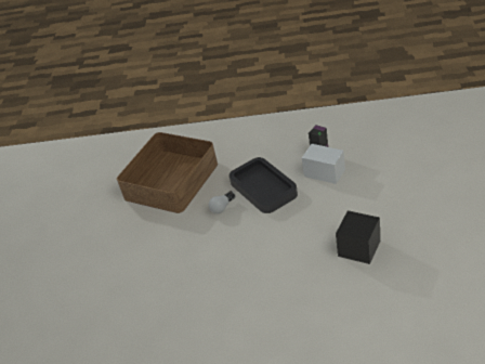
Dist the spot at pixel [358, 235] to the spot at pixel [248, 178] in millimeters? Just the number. 234
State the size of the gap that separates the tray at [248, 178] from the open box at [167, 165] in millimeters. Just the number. 38
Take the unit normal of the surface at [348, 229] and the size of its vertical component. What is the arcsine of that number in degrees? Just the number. 90
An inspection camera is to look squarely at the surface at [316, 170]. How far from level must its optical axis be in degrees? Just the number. 0
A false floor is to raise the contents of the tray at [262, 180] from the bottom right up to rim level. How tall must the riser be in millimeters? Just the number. 9
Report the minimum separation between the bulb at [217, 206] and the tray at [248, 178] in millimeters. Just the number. 14
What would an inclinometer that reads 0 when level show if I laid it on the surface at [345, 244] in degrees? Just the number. 90
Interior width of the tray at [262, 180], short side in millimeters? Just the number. 50
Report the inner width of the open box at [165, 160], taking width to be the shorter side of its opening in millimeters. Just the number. 106
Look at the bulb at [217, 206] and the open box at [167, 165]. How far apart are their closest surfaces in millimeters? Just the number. 38
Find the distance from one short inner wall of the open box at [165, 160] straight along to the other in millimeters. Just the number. 120
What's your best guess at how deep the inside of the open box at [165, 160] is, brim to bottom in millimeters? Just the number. 39
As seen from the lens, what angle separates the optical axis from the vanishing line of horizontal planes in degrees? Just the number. 40
